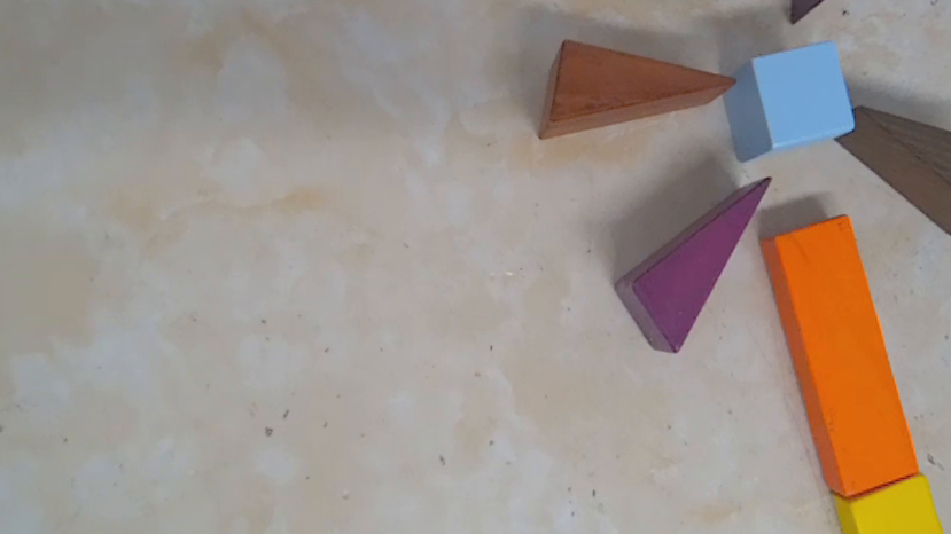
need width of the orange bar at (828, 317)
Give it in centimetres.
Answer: Maybe 3.2 centimetres.
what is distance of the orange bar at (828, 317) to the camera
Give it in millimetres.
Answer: It's about 267 millimetres away.
